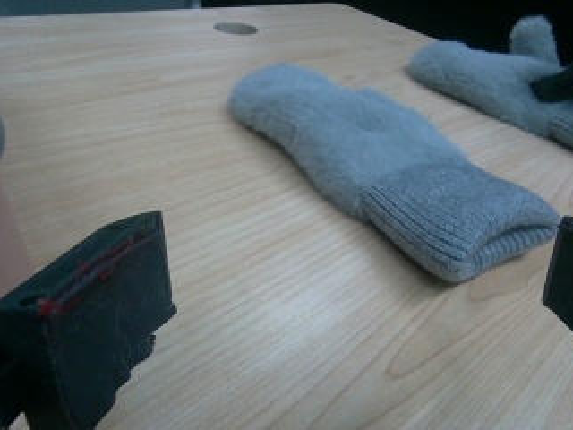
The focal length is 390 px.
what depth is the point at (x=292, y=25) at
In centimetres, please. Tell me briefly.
49.6 cm.
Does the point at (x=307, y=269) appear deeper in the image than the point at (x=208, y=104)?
No.
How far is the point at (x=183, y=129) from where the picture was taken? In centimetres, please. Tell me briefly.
The point at (x=183, y=129) sits about 26.6 cm away.
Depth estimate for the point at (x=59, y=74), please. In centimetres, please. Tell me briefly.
Its depth is about 31.4 cm.
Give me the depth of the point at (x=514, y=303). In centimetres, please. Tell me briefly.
The depth is 17.1 cm.
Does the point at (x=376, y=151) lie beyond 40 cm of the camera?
No.
